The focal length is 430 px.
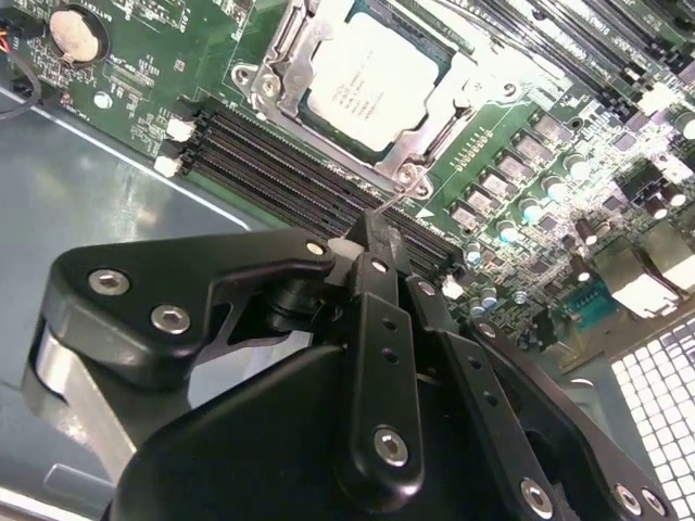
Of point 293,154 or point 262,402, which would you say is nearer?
point 262,402

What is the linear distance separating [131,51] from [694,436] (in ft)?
0.90

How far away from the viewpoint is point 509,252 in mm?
220

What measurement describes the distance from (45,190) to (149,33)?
7.8 cm

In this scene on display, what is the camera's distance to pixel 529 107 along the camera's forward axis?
176mm

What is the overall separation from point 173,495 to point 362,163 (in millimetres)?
166

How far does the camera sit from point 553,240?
21.2 cm

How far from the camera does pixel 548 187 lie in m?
0.19

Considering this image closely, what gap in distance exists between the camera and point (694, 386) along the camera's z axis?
0.555 ft

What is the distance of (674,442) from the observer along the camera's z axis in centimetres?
16.6

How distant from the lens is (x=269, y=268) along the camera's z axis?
100mm

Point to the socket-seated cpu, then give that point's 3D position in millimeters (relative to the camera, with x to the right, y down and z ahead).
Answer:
(369,81), at (9, -70, 170)

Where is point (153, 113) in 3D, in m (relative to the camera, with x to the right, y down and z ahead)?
(-0.090, -0.067, 0.200)

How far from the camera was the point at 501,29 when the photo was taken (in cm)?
15.9

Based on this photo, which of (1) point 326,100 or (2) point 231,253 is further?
(1) point 326,100

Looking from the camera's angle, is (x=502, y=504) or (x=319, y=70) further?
(x=319, y=70)

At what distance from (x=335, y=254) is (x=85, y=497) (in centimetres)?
9.3

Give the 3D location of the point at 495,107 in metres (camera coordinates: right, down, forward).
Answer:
(0.062, -0.062, 0.178)
